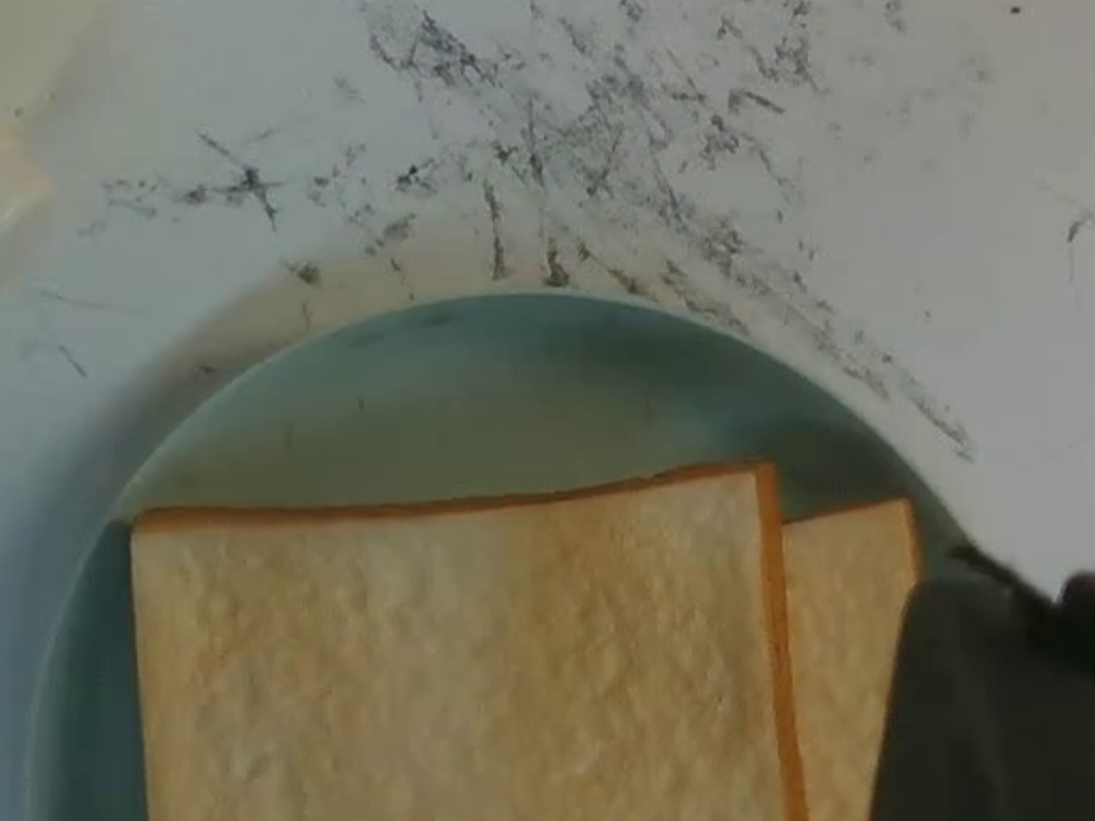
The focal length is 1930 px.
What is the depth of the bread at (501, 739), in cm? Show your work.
Physical span ~ 10.8 cm
Edges: (146, 760), (792, 722)
Span in pixels = sqrt((792 - 146)**2 + (760 - 722)**2) = 647 px
Distance = focal length * physical span / span in pixels = 1930 * 10.8 / 647 = 32.2 cm
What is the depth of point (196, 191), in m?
0.405
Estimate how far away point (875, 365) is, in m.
0.385
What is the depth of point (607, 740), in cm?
32.1
